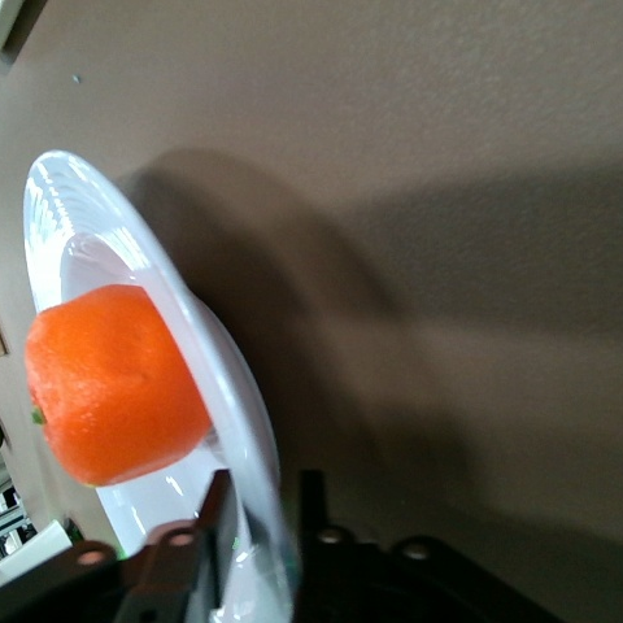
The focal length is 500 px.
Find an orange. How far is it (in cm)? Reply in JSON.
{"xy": [117, 399], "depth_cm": 15.7}
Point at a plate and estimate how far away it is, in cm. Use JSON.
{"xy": [87, 239], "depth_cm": 19.2}
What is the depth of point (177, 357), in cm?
16.3
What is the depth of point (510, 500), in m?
0.116
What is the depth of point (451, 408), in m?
0.121
